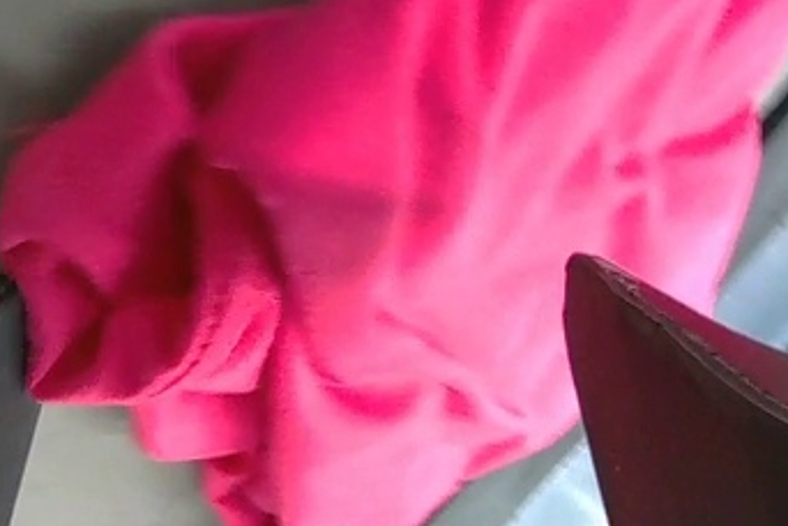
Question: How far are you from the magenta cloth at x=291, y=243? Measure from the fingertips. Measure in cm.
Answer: 2.0cm.

